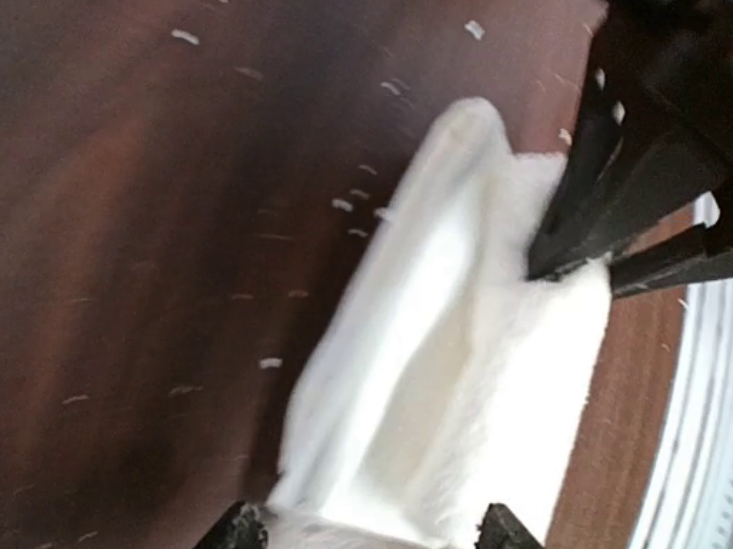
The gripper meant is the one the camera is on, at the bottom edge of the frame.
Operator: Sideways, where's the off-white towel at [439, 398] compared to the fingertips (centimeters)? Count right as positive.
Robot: +2.0
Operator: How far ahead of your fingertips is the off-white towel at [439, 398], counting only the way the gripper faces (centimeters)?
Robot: 4.5
